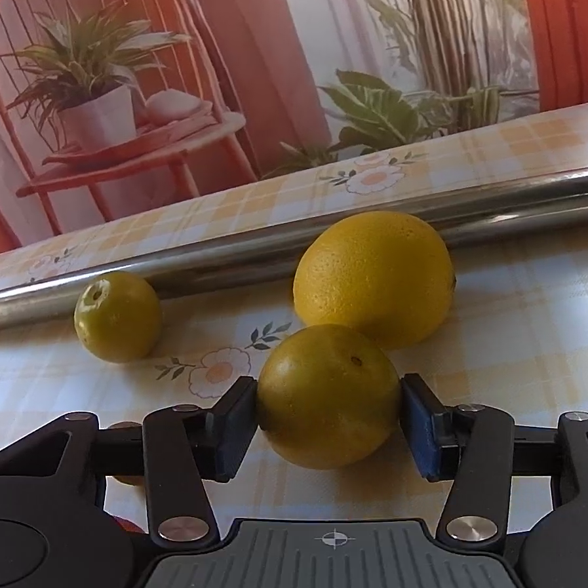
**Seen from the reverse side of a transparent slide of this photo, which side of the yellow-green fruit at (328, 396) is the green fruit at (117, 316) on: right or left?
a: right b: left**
a

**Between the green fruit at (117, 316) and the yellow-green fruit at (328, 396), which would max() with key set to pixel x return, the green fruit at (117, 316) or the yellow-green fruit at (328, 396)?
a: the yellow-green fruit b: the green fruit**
a

